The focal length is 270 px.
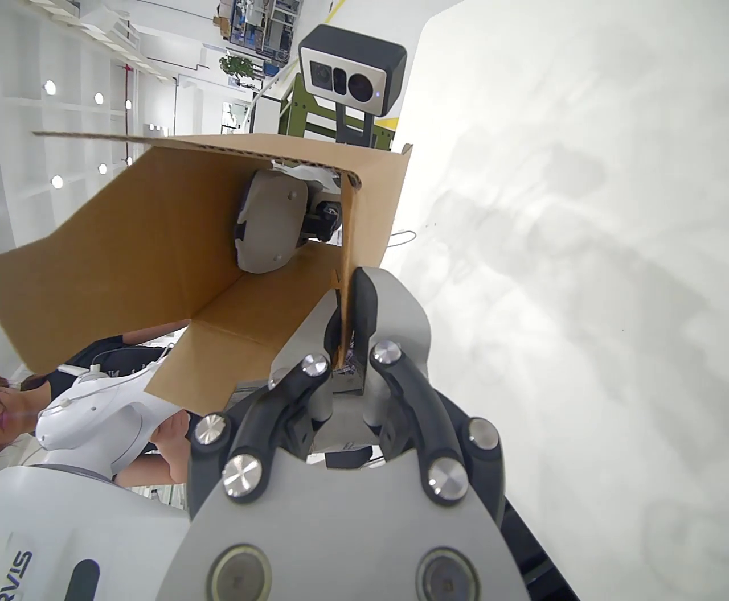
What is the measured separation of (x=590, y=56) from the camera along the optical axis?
0.238 meters

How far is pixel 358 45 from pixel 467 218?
29.1 centimetres

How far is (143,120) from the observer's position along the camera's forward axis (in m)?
5.157

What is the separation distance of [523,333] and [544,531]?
22.1 cm

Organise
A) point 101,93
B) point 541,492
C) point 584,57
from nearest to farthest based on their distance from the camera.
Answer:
1. point 584,57
2. point 541,492
3. point 101,93

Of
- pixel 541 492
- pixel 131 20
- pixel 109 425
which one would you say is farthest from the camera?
pixel 131 20

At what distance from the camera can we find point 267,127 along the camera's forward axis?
140.5cm

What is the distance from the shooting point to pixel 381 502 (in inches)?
2.10

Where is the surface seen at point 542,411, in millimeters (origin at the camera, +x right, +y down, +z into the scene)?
(211, 135, 289)

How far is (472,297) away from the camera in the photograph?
1.286 feet

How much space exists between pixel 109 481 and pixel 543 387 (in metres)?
0.533

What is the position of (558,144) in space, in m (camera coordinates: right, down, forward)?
(0.222, -0.157, 0.276)

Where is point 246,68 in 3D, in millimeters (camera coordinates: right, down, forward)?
(-1796, -3802, 4483)

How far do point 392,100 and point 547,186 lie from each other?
21.6 cm

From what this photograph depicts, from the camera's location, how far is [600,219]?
0.242 m

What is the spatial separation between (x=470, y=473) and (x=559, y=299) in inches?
11.50

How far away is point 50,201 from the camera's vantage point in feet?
12.735

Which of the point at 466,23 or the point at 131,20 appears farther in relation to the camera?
the point at 131,20

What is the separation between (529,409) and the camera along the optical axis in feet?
0.998

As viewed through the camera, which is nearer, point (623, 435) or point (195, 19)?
point (623, 435)

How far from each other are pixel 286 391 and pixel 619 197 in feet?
1.050

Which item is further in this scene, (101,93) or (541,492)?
(101,93)

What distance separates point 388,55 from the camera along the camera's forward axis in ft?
0.540
